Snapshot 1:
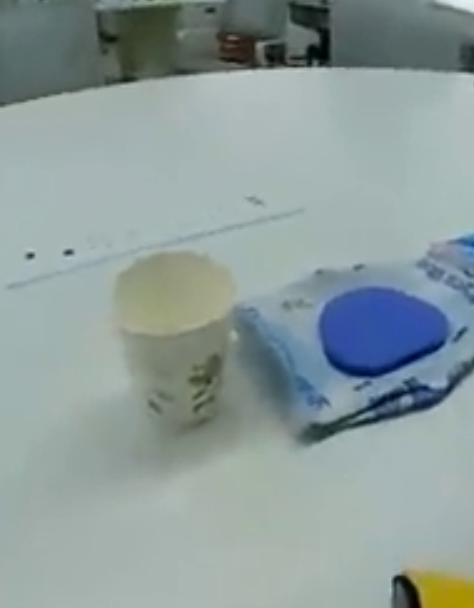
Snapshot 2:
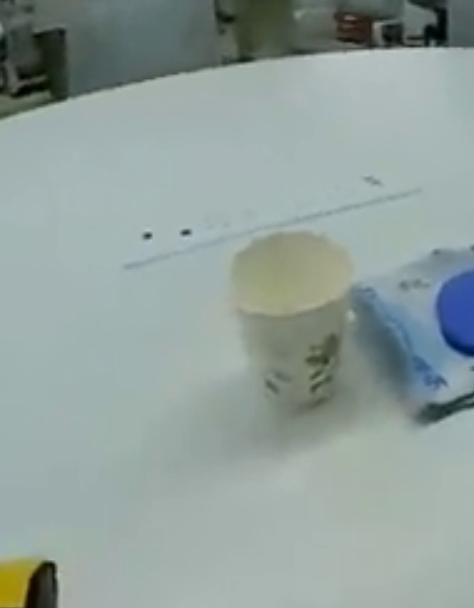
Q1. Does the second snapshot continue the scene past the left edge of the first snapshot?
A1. yes

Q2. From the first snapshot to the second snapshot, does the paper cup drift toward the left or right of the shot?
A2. right

